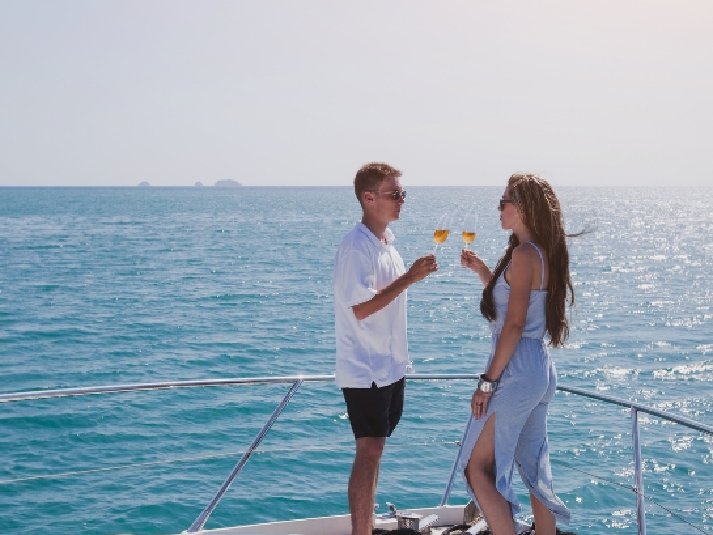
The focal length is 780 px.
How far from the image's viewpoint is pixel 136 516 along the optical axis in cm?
844

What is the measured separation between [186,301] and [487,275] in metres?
21.8

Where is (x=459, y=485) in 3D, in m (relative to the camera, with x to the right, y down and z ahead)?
(1.27, 2.67, 9.62)

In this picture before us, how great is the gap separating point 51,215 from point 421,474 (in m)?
76.5

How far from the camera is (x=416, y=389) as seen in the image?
13.8 m

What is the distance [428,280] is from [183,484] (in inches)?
917

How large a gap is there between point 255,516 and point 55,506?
7.23 ft

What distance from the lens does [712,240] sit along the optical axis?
179ft

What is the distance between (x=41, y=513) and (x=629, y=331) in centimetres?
1552

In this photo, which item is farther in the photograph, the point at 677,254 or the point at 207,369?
the point at 677,254

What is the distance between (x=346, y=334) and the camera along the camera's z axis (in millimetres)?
3345

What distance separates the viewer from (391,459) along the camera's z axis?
33.3ft

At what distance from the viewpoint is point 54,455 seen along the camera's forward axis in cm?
1053

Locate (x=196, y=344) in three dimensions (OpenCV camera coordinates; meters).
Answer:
(-3.57, 1.73, 17.73)

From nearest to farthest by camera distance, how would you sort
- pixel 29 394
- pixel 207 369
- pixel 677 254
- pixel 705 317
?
pixel 29 394, pixel 207 369, pixel 705 317, pixel 677 254

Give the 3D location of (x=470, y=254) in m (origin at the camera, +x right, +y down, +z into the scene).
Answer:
(0.48, -0.06, 3.31)

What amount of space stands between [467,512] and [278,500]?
226 inches

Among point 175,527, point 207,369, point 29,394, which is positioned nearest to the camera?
point 29,394

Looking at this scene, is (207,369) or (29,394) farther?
(207,369)

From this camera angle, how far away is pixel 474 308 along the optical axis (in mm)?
23571

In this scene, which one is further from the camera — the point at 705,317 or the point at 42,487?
the point at 705,317

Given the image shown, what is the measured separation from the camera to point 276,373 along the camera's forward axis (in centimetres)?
1511

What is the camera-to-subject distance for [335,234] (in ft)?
179
